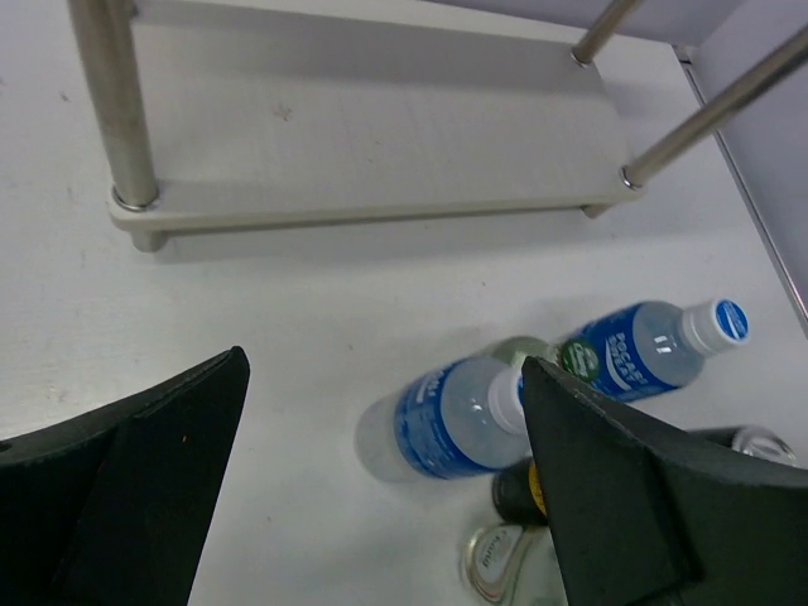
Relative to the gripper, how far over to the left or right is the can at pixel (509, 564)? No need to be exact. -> Right by 8 centimeters
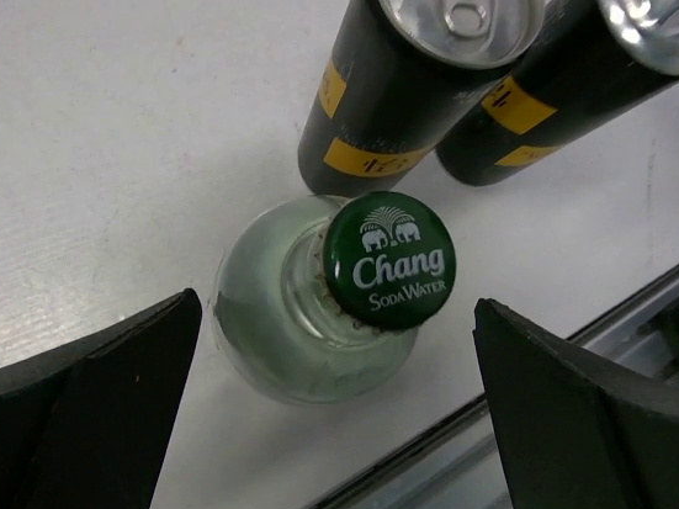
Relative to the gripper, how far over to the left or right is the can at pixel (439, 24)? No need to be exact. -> Right by 3 centimeters
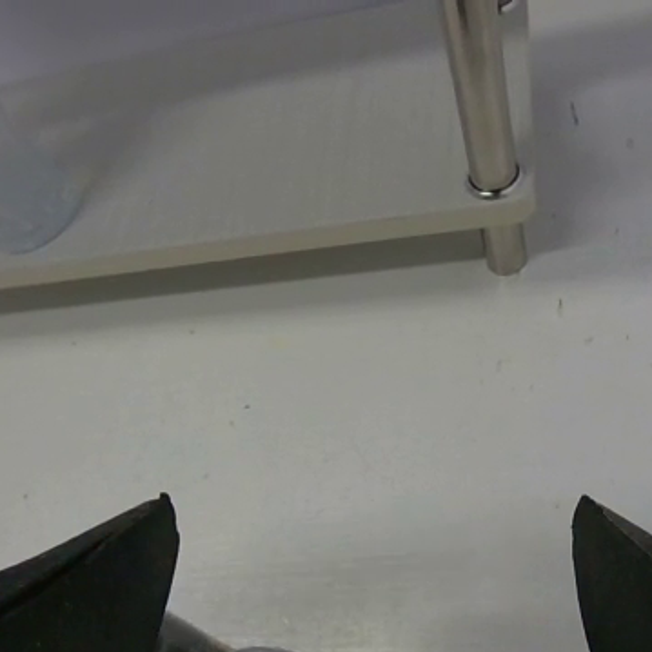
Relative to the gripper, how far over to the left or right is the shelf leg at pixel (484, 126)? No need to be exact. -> Right by 5 centimeters
